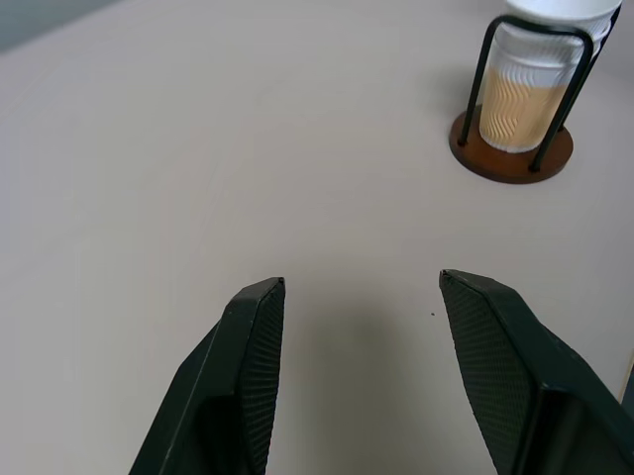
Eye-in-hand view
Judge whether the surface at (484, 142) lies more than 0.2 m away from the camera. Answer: yep
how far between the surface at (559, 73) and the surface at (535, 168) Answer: roughly 0.071 m
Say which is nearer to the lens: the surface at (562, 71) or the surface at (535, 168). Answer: the surface at (562, 71)
